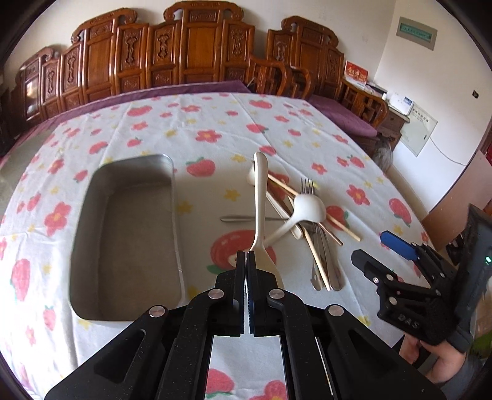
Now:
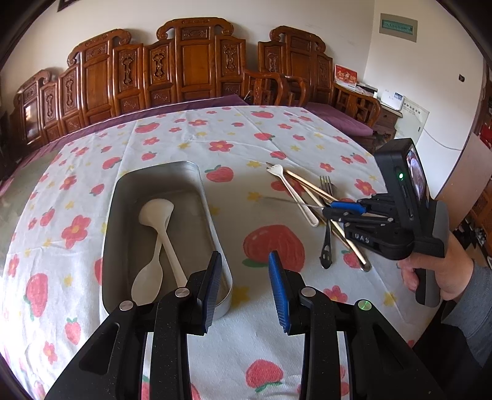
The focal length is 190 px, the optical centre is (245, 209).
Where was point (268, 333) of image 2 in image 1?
[223, 343]
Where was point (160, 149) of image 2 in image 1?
[146, 136]
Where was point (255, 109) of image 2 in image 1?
[254, 98]
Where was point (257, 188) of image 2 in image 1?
[236, 186]
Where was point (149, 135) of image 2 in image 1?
[139, 119]
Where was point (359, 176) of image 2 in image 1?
[352, 181]
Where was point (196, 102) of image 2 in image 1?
[198, 85]
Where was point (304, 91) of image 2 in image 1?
[309, 83]
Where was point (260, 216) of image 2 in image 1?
[234, 218]
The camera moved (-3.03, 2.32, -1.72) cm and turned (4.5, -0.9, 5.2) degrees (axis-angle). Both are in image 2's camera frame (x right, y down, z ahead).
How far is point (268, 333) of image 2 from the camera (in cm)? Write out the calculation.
Same point in image 1: (223, 343)
Lens distortion: too large to triangulate
Depth by eye ≈ 16.2 cm
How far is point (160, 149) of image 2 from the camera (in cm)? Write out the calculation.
Same point in image 1: (146, 136)
Lens distortion: too large to triangulate
Depth by eye ≈ 38.9 cm
